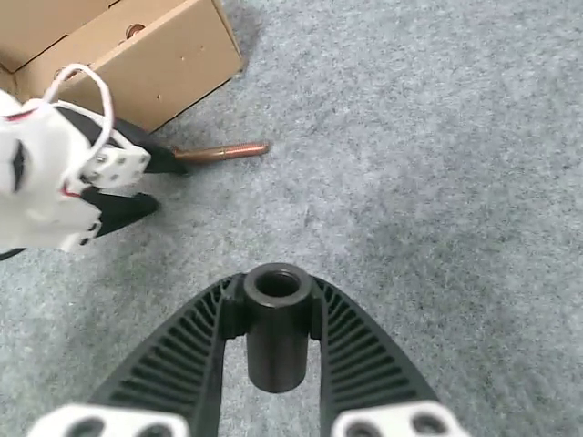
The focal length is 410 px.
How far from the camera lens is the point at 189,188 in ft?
0.95

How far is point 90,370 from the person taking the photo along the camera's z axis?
250 mm

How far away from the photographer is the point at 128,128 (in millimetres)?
227

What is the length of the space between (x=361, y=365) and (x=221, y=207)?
0.20 metres

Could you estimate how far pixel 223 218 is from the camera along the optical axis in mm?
272

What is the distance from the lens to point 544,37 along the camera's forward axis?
270 millimetres

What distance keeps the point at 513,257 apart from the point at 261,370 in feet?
0.51

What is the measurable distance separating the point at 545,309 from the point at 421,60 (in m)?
0.18

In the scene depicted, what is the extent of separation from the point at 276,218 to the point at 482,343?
13.5 cm

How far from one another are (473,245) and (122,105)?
250 mm

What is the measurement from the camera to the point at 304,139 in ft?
0.93

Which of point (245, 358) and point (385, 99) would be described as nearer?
point (245, 358)

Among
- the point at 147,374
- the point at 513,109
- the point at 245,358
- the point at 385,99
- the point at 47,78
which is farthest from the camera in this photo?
the point at 47,78

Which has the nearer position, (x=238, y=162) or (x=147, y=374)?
(x=147, y=374)

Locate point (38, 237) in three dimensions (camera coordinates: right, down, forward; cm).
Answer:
(-12.2, 0.9, 19.3)

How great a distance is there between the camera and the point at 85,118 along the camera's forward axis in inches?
7.86

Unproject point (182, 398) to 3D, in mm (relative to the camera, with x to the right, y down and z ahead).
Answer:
(-23, 36, 82)

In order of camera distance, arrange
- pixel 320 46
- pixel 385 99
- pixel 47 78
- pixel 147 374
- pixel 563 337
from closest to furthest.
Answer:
pixel 147 374
pixel 563 337
pixel 385 99
pixel 320 46
pixel 47 78

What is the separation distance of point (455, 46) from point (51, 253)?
320 mm

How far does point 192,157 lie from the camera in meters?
0.29

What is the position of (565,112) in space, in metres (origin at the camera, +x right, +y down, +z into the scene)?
(0.157, -0.063, 0.244)

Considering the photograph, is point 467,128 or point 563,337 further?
point 467,128

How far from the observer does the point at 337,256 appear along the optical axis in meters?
0.24
